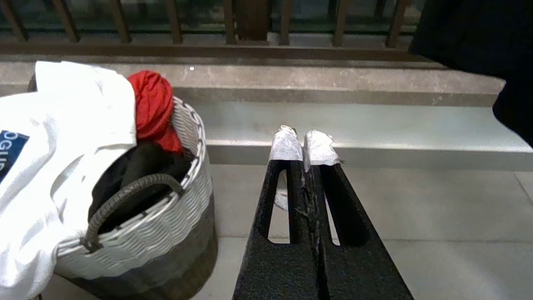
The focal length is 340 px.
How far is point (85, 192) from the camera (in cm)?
51.1
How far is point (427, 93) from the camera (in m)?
0.782
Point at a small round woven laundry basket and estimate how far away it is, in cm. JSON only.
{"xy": [165, 235], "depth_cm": 51.6}
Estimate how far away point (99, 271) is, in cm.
49.6
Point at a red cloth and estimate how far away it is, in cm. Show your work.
Location: (153, 104)
Edges: (135, 115), (173, 109)
Span in pixels = √((173 - 135)² + (115 - 109)²) = 38 px
True span ≈ 7.1 cm
Distance from the camera = focal length × true span / span in pixels = 340 × 7.1 / 38 = 63.5 cm
